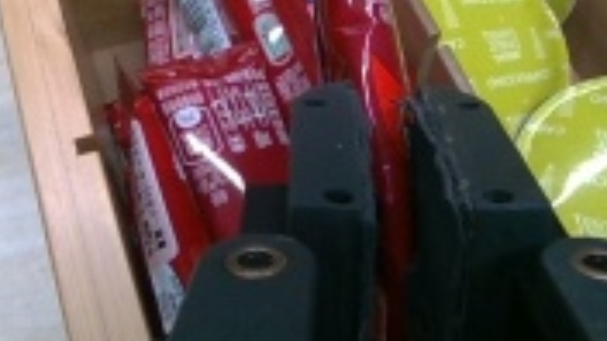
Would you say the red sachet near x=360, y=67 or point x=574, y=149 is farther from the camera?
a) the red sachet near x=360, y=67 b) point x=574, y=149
b) point x=574, y=149

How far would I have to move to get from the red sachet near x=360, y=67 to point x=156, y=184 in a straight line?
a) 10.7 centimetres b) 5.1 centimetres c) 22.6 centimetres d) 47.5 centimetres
b) 5.1 centimetres

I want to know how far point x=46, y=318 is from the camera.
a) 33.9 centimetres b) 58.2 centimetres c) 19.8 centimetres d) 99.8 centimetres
c) 19.8 centimetres

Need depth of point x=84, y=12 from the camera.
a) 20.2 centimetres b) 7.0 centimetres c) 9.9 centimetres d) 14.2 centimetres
a) 20.2 centimetres

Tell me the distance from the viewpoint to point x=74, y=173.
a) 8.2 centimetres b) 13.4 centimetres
b) 13.4 centimetres

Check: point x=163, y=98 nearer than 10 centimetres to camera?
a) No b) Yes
a) No

